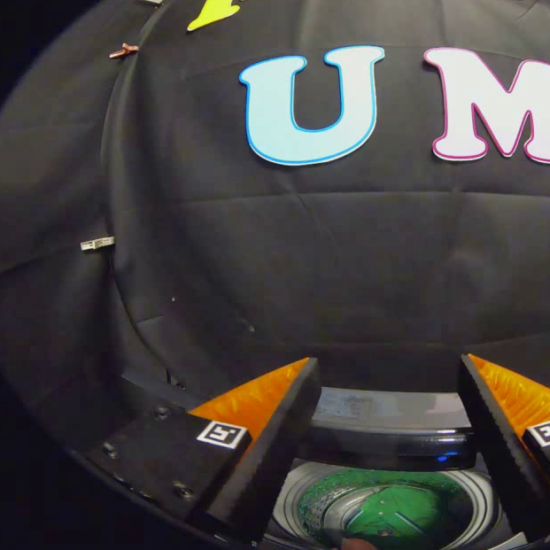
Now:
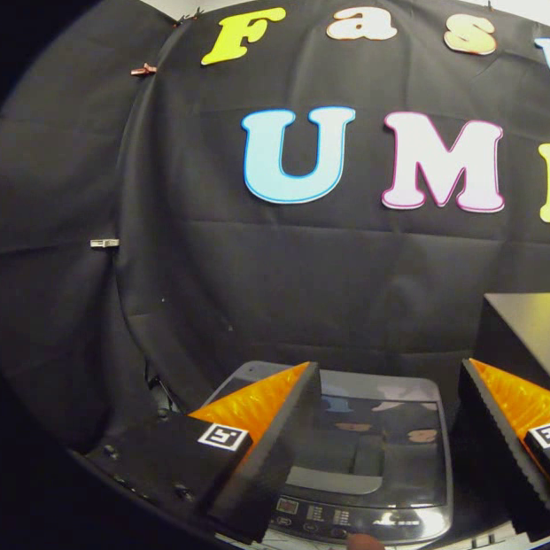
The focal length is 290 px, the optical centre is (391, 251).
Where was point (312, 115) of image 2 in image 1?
[328, 57]
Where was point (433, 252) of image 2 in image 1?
[501, 217]
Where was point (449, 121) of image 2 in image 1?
[501, 59]
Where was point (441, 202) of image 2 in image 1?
[507, 151]
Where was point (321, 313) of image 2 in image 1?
[364, 303]
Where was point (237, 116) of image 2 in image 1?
[234, 71]
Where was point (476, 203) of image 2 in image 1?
[547, 153]
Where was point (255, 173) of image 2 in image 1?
[261, 132]
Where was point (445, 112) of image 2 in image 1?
[494, 50]
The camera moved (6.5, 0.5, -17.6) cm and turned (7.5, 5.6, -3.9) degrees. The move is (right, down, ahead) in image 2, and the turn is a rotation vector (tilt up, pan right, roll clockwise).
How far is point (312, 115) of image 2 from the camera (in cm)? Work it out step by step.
Match in image 1: (328, 57)
Lens distortion: too large to triangulate
Estimated depth ~ 70.5 cm
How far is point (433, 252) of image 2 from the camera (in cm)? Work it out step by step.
Match in image 1: (501, 217)
Lens distortion: too large to triangulate
Estimated depth ~ 78.3 cm
